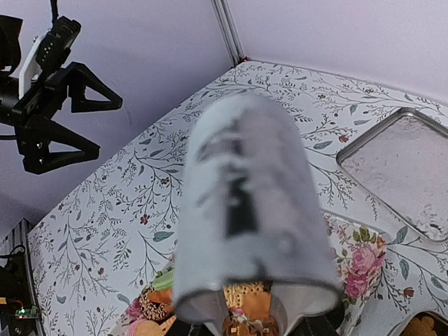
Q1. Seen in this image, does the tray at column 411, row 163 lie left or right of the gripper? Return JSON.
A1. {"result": "right"}

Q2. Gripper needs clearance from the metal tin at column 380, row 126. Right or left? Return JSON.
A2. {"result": "left"}

